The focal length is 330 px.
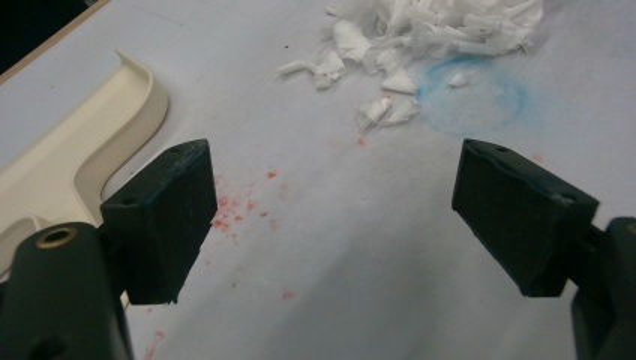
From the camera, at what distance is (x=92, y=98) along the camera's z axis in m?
0.243

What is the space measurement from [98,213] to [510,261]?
0.180 meters

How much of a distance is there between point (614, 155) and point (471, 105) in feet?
0.176

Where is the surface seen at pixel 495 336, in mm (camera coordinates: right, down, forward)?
(55, 49, 100)

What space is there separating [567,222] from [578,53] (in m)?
0.120

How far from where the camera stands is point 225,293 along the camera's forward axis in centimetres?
13.5

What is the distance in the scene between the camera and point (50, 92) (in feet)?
0.919

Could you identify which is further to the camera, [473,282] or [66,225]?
[473,282]

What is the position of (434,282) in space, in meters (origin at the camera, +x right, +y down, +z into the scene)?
(0.041, 0.036, 0.113)

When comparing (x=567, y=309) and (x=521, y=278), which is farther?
(x=567, y=309)

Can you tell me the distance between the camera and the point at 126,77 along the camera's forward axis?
0.244 meters

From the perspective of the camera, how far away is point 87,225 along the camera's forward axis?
7.1 cm

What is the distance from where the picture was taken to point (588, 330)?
60 mm

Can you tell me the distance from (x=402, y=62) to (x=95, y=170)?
18.0cm

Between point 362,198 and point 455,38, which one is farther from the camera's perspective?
point 455,38

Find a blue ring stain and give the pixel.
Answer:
[470,93]

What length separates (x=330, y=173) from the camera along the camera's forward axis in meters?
0.150

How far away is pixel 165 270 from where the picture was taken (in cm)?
7.5
